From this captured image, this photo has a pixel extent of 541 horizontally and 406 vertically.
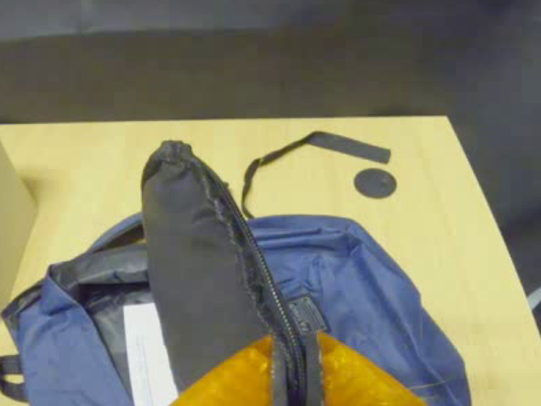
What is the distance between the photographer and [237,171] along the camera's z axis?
635 mm

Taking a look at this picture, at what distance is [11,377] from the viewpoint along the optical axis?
16.73 inches

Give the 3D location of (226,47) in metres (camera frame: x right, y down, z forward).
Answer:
(-0.062, -0.243, 0.593)

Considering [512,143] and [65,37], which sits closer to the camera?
[65,37]

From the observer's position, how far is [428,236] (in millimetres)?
543

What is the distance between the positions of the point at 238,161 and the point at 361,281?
28.9 cm

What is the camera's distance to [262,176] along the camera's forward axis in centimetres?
62.6

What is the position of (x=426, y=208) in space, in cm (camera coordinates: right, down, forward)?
(20.4, 0.9, 57.3)

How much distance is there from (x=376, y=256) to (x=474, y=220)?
0.611ft

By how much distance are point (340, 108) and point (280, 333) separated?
23.24 inches

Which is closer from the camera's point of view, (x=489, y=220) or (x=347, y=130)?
(x=489, y=220)

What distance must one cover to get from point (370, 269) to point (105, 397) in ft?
1.017

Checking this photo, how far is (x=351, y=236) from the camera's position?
1.566 feet

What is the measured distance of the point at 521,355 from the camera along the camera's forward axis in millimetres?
418

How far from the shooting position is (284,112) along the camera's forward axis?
2.289 ft

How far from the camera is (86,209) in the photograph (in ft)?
1.983

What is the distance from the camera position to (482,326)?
1.481 ft

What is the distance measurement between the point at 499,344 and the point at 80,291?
458 mm

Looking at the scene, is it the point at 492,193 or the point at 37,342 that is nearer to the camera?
the point at 37,342

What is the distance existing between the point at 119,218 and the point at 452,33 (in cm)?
53.5

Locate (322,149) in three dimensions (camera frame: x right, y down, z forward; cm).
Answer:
(7.7, -9.0, 65.6)

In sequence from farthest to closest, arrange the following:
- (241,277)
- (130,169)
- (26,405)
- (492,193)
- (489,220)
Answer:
(492,193) → (130,169) → (489,220) → (26,405) → (241,277)

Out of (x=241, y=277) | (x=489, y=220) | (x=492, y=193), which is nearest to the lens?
(x=241, y=277)
